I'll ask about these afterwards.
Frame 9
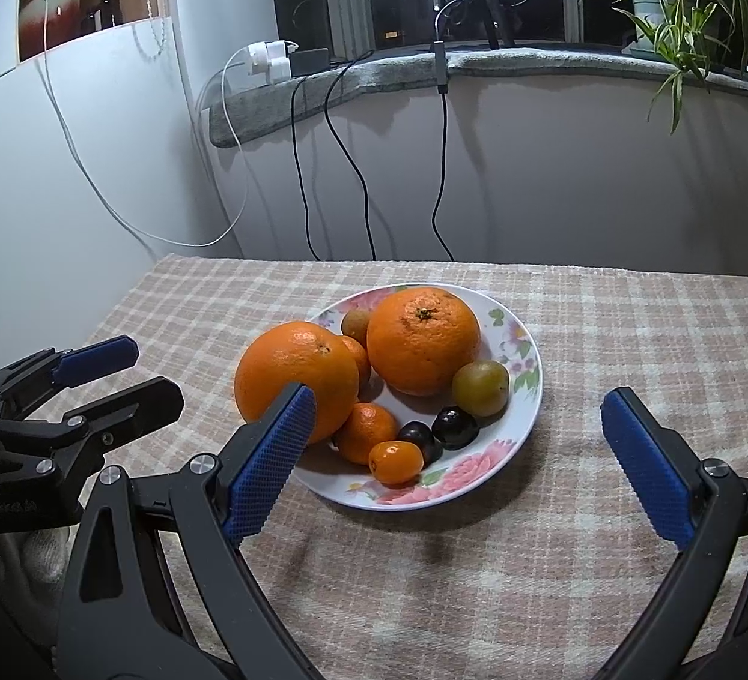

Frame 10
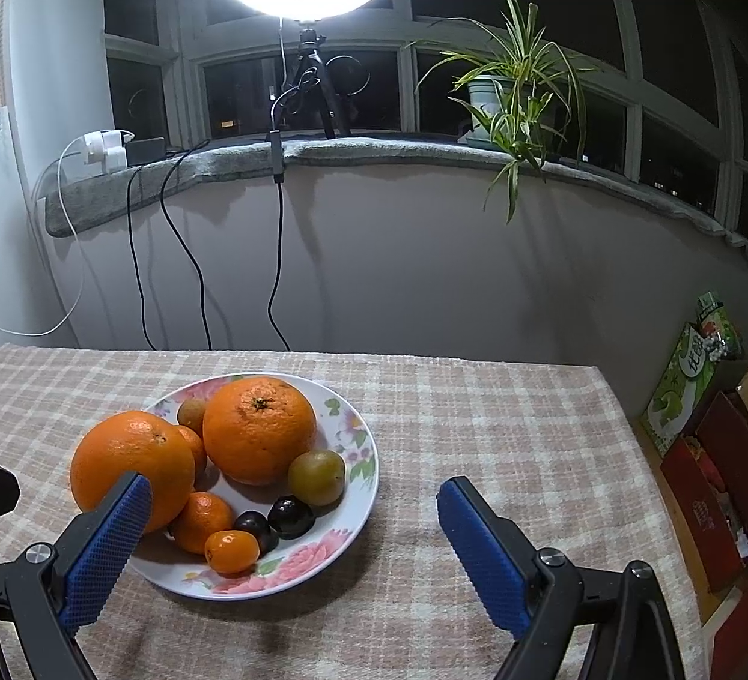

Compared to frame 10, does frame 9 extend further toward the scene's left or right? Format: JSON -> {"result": "left"}
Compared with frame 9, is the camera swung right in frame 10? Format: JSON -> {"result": "yes"}
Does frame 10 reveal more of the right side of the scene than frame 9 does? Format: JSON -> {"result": "yes"}
